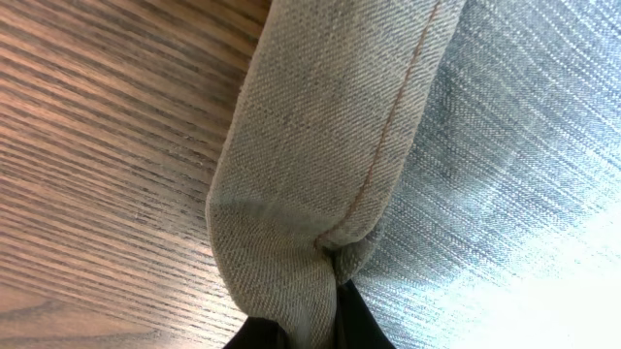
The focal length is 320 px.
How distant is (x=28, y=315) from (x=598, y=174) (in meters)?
0.18

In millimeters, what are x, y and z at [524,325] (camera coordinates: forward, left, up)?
(108, -74, -52)

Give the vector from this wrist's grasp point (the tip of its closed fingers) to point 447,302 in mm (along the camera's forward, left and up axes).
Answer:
(7, -45, -8)

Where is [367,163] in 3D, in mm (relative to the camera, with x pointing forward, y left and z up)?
(80, -14, 3)

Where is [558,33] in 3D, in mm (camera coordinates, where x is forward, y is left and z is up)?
(70, -55, 32)

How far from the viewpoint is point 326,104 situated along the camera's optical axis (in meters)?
0.07

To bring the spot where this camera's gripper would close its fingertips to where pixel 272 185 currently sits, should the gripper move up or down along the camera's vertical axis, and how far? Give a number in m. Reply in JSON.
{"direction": "up", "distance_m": 0.031}

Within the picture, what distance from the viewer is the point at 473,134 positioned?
7.9 centimetres

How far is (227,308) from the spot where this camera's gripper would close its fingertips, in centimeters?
2.8

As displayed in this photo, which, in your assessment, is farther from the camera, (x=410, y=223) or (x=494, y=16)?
(x=410, y=223)

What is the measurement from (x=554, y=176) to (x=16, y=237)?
0.15 metres

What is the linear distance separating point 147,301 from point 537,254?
0.12 metres

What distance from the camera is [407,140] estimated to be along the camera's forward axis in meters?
0.08

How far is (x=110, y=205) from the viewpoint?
0.08 metres

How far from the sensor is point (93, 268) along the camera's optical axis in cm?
9.3

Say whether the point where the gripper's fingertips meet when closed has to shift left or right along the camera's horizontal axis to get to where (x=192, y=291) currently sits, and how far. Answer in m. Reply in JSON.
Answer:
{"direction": "left", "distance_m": 0.036}

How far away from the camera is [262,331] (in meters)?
0.06

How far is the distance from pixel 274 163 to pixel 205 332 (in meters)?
0.07

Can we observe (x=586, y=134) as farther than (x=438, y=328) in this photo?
No

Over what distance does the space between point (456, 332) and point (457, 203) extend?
0.169 feet

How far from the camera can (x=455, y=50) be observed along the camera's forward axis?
7.1 centimetres

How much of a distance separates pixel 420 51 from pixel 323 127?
0.03 meters

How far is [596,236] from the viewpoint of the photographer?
93mm

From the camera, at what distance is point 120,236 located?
8.8 cm

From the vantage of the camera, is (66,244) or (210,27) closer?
(210,27)
